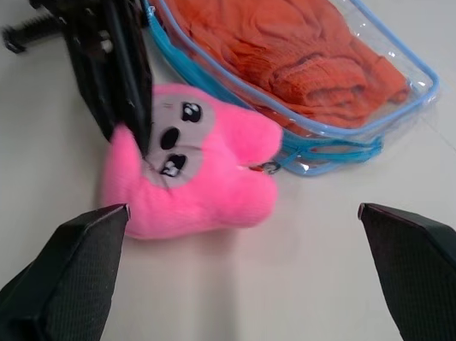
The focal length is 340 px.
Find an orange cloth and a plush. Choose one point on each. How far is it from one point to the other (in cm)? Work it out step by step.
Orange cloth: pixel (276, 33), depth ≈ 28.9 cm
Plush: pixel (195, 185), depth ≈ 15.7 cm
Gap in the image plane ≈ 14.5 cm
Depth gap = 28.9 - 15.7 = 13.2 cm
Straight-line distance = √(gap in the image plane² + depth gap²) = √(14.5² + 13.2²) = 19.6 cm
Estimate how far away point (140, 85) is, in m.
0.164
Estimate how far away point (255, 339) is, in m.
0.173
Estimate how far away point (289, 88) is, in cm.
24.6
